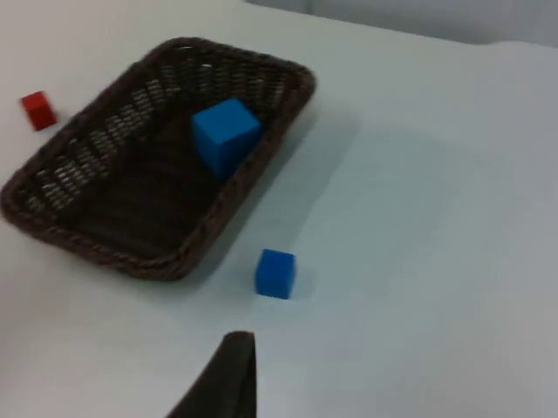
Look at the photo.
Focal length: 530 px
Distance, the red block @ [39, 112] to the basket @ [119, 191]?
16.5 centimetres.
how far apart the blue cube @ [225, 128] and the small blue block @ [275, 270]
15.6 centimetres.
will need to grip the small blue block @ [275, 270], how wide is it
3.1 centimetres.
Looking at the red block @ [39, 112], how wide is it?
2.7 centimetres.
